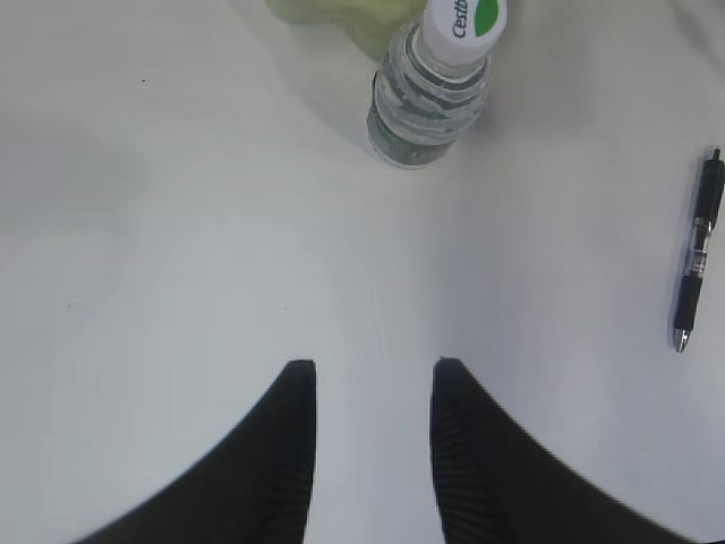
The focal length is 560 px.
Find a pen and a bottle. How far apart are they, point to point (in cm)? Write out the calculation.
Pen: pixel (697, 255), depth ≈ 40.2 cm
Bottle: pixel (435, 79), depth ≈ 25.5 cm
Difference across the image ≈ 22.1 cm
Depth difference = 40.2 - 25.5 = 14.7 cm
Straight-line distance = √(difference across the image² + depth difference²) = √(22.1² + 14.7²) = 26.5 cm
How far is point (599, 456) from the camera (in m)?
0.394
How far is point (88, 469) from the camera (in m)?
0.377
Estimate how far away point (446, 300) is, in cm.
39.4
